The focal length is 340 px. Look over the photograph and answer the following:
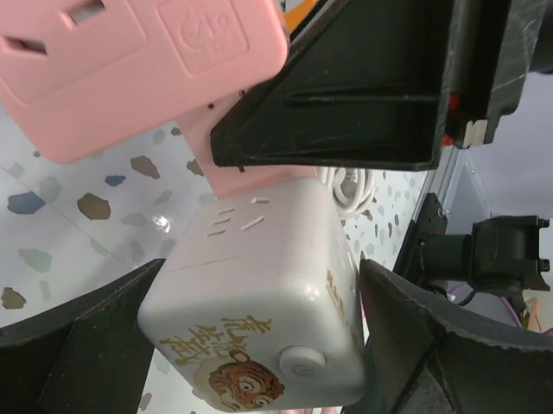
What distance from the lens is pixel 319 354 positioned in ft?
0.297

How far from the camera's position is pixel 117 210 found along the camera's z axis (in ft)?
0.675

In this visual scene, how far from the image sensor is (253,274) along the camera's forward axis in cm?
8.6

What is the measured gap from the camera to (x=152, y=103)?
64 millimetres

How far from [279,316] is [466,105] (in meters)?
0.092

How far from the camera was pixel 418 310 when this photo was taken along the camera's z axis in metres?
0.088

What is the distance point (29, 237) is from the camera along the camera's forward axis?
174 mm

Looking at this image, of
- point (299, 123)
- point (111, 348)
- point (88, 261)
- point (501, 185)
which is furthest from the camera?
point (501, 185)

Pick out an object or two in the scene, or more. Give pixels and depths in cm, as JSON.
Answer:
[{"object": "white cube", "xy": [259, 293], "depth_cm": 8.1}]

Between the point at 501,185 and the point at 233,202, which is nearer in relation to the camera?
the point at 233,202

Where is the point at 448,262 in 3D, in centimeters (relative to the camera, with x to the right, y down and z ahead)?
(21.2, 6.8, 42.7)

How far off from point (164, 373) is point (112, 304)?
149 mm

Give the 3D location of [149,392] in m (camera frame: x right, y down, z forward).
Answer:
(-0.084, 0.116, 0.212)

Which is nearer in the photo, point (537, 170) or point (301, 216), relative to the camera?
point (301, 216)

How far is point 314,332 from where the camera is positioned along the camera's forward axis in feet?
0.280

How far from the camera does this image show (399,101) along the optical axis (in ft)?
0.345

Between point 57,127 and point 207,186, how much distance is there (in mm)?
186

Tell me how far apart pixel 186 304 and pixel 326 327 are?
0.120 ft
